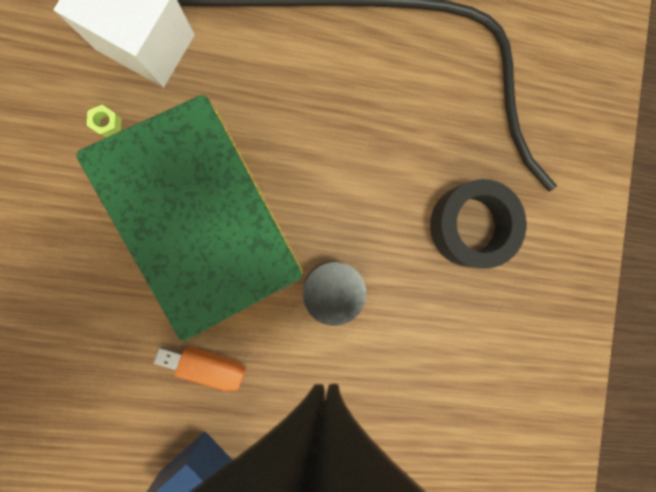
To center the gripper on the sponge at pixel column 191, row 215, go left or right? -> left
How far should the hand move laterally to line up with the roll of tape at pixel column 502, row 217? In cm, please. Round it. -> 10 right
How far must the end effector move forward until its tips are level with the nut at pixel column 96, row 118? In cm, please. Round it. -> 8
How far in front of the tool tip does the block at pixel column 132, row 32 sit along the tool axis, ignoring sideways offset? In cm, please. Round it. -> 6
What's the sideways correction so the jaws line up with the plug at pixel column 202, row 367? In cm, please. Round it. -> 7 left
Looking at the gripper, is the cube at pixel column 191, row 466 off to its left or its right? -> left
